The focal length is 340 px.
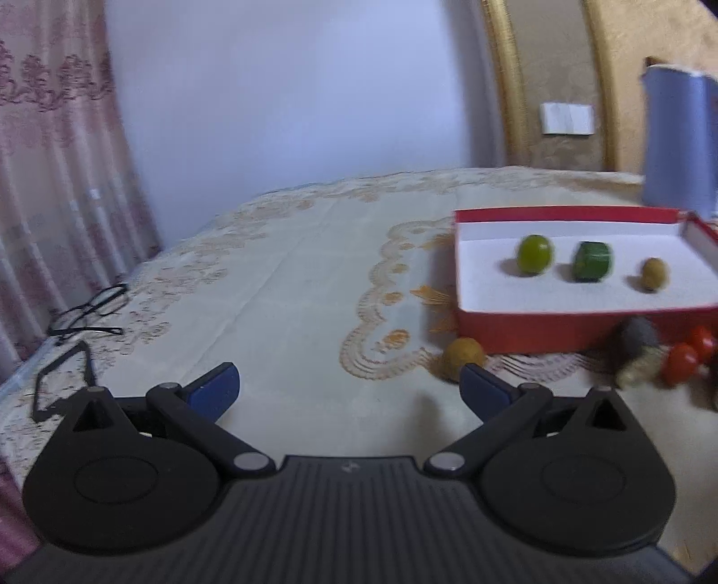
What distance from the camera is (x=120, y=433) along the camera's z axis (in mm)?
61

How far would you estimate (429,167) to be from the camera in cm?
93.9

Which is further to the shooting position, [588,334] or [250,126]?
[250,126]

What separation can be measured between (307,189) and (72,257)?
765 mm

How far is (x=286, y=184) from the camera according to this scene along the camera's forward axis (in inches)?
39.64

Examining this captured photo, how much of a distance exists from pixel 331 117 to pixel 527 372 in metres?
0.915

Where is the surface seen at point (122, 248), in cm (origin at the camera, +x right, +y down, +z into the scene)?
(-81.6, -12.6, 99.6)

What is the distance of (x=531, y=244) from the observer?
0.250m

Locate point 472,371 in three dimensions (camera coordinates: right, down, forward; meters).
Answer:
(0.047, 0.033, 0.118)

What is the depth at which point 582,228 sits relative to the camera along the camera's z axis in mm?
296

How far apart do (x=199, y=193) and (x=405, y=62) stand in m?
0.790

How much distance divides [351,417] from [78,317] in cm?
40.6

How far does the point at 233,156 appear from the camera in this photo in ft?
3.200

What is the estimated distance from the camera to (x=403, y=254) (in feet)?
1.145

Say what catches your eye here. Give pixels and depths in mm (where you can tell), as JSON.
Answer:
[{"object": "bench", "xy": [287, 288], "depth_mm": 331}, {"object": "tan round fruit", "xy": [462, 355]}]

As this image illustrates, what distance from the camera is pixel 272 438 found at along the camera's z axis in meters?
0.172

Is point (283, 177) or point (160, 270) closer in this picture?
point (160, 270)

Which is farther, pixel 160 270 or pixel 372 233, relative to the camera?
pixel 160 270
